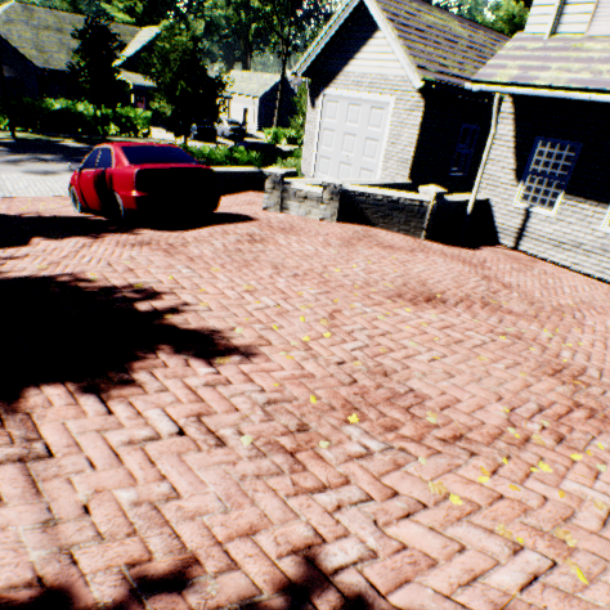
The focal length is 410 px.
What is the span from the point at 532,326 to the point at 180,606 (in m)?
5.82

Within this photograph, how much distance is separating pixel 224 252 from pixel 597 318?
6437 millimetres

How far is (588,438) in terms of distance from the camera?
388 cm

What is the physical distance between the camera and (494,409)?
4.04 metres

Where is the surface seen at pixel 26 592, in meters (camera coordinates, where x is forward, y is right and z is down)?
(2.16, -1.46, 1.51)

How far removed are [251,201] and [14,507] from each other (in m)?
10.3

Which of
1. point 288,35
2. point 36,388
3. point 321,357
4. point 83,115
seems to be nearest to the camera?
point 36,388

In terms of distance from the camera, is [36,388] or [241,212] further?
[241,212]

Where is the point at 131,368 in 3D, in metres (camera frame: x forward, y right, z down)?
(3.92, -1.63, 0.60)

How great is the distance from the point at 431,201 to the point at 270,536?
8.16m

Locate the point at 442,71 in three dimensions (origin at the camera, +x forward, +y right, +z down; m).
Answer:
(11.62, 3.85, -6.53)

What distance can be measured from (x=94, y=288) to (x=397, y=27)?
10.8 meters

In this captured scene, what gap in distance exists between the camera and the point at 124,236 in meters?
7.64

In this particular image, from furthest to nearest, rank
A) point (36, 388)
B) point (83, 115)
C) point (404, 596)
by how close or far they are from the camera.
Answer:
1. point (83, 115)
2. point (36, 388)
3. point (404, 596)

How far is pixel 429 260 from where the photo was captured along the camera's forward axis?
8.07 meters

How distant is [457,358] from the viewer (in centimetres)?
483

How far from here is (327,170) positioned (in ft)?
49.9

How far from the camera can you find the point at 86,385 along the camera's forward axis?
144 inches

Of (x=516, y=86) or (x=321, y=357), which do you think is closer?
(x=321, y=357)

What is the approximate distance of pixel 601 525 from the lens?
9.70 ft

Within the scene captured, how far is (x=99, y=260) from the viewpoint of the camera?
620 centimetres

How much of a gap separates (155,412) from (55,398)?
2.73ft

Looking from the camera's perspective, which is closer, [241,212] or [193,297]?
[193,297]
